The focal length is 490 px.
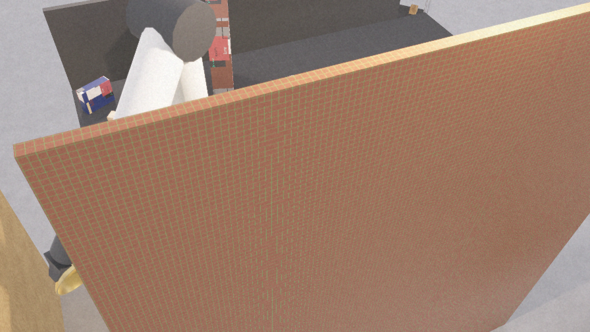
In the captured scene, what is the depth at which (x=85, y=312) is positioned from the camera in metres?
1.885

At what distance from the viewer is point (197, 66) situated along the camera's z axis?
0.774m

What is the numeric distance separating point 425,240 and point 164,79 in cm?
64.2

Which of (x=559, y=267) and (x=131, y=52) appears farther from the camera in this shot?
(x=559, y=267)

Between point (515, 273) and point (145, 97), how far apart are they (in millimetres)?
1277

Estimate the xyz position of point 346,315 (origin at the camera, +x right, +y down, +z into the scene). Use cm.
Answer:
(12.1, 34.9, 113.9)

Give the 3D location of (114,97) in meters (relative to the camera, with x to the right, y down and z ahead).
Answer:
(-0.515, -0.194, 1.385)

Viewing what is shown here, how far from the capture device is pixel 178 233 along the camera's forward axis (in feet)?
2.201

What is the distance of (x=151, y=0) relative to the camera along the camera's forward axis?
2.284ft

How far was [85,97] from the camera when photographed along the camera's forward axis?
1.306 m

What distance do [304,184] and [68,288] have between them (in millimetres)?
455

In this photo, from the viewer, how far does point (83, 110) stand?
4.433 feet

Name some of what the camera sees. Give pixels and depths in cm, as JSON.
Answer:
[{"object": "box", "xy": [95, 95], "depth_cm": 133.0}]

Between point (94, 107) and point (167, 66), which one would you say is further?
point (94, 107)

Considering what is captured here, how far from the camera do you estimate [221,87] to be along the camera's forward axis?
1290 millimetres

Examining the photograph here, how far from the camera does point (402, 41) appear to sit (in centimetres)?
165.6

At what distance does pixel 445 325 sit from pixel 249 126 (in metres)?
1.238

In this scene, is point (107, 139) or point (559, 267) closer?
point (107, 139)
